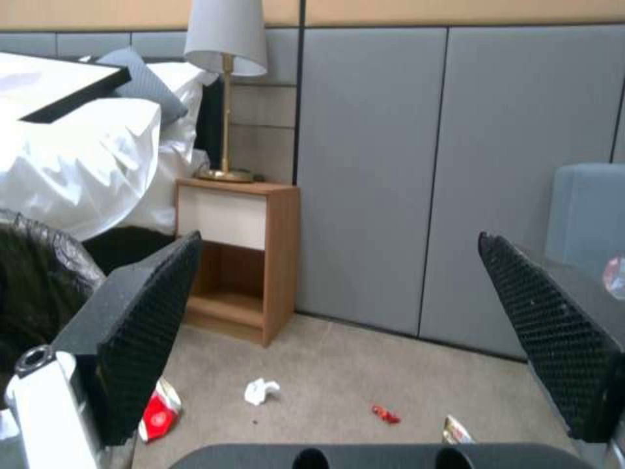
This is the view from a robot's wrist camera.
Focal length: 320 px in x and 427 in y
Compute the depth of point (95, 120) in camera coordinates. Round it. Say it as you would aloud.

Eighty-four centimetres

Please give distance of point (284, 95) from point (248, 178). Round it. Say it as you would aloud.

Thirty-one centimetres

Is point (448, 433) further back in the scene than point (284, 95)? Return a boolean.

False

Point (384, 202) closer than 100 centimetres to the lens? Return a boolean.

False

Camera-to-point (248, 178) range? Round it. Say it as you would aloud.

One hundred twenty-four centimetres

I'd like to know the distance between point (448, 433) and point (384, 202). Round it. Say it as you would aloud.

Sixty-eight centimetres

